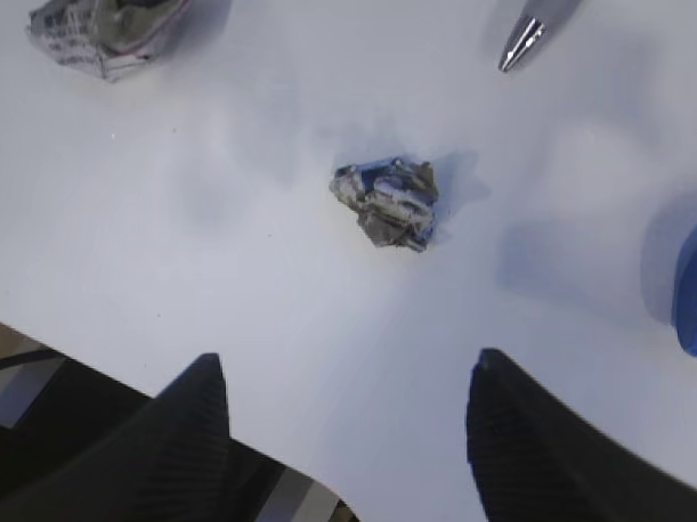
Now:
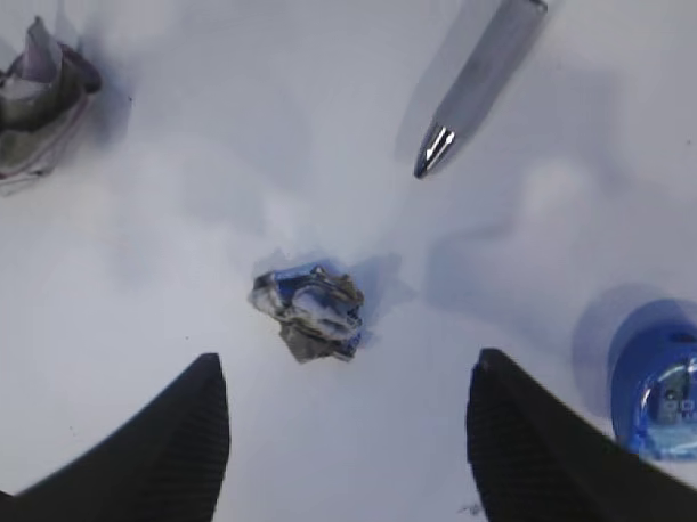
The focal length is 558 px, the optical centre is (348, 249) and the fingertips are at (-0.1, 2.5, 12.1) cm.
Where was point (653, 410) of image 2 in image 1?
out of view
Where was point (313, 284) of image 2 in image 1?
[392, 175]
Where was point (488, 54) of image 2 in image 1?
out of view
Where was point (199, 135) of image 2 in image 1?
[293, 27]
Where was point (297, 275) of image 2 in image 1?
[377, 166]
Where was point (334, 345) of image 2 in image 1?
[409, 235]
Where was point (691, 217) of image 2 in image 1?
out of view
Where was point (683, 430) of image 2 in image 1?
out of view
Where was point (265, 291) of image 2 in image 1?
[347, 177]
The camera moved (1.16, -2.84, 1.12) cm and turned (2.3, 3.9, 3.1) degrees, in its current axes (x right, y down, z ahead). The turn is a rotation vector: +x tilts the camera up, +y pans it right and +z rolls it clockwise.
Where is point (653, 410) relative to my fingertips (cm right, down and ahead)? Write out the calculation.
In image 1: out of view, so can't triangulate
Depth by eye ≈ 16.6 cm
Right of the camera = (x - centre x) * depth / focal length = (653 - 348) * 16.6 / 558 = 9.1 cm
Down from the camera = (y - centre y) * depth / focal length = (410 - 249) * 16.6 / 558 = 4.8 cm
From the fingertips = (right, down, depth) - fingertips = (9.1, 4.8, 16.6) - (-0.1, 2.5, 12.1) = (9.2, 2.3, 4.5) cm
Would closing now pinch that exact spot? no
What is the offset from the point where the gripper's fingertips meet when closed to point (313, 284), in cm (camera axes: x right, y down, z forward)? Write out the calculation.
In image 1: (392, 175)
Lens distortion: small
With the camera's turn undone = (392, 175) rotated by (-2.3, -3.9, -3.1) degrees = (350, 197)
Disparity in y = 197 - 284 = -87 px
Pixels from centre = 197 - 249 = -52 px
Depth = (focal length * move down - pixels from centre * move ahead) / disparity = (558 * (-2.84) - (-52) * 1.12) / (-87) = (-1584.72 - (-58.24)) / (-87) = -1526.48 / (-87) = 17.5 cm
Right of the camera = (x - centre x) * depth / focal length = (313 - 348) * 17.5 / 558 = -1.1 cm
Down from the camera = (y - centre y) * depth / focal length = (284 - 249) * 17.5 / 558 = 1.1 cm
From the fingertips = (right, down, depth) - fingertips = (-1.1, 1.1, 17.5) - (-0.1, 2.5, 12.1) = (-1.0, -1.4, 5.4) cm
Would closing now pinch that exact spot? no
